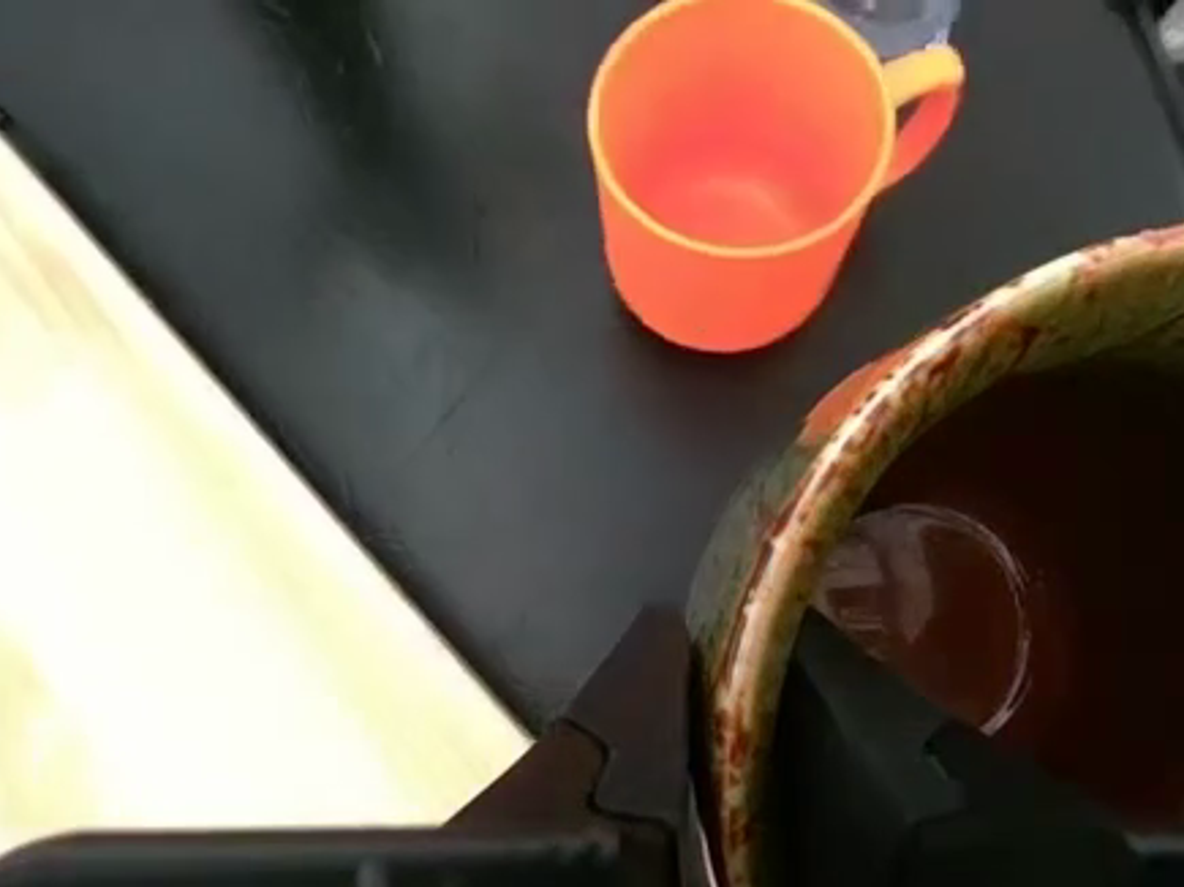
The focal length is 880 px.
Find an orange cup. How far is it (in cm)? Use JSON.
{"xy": [747, 145], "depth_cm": 30.7}
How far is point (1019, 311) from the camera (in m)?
0.080
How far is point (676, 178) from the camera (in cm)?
31.8
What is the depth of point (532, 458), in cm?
32.4
